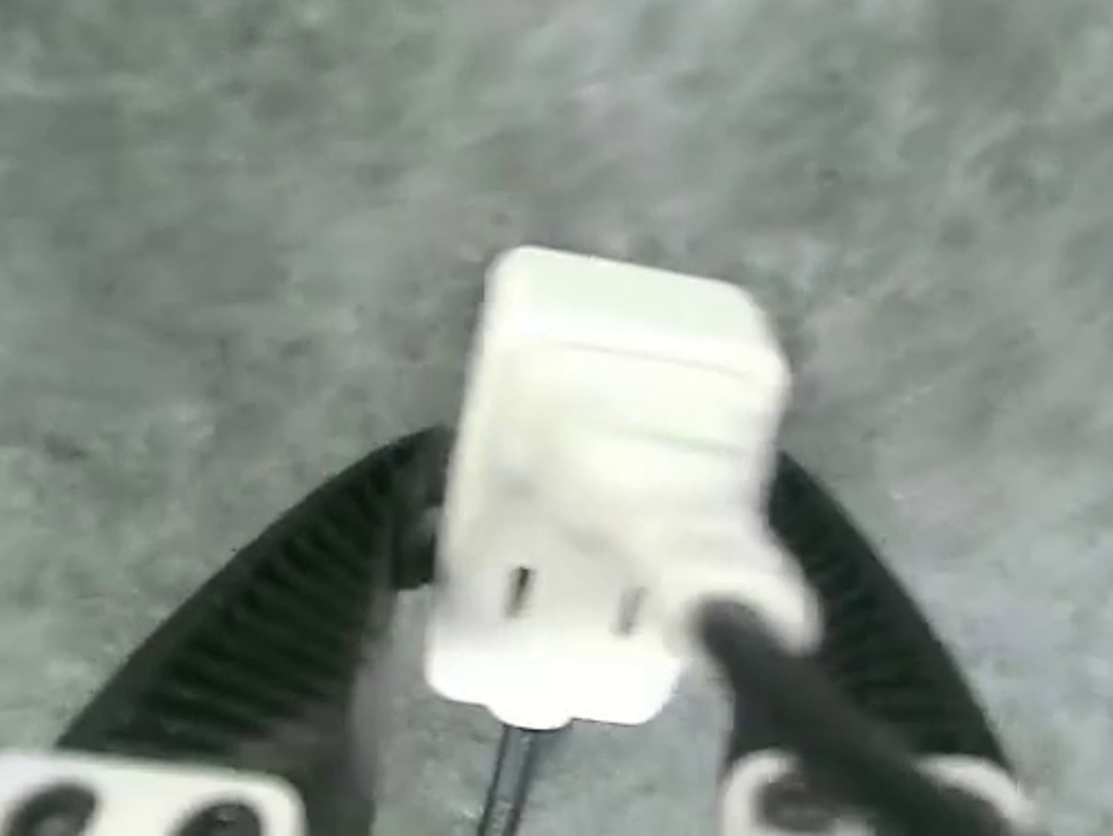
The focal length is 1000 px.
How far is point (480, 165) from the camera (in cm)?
10.5
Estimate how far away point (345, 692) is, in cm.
8.7
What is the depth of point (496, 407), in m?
0.095
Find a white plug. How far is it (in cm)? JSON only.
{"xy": [627, 385], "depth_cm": 9.2}
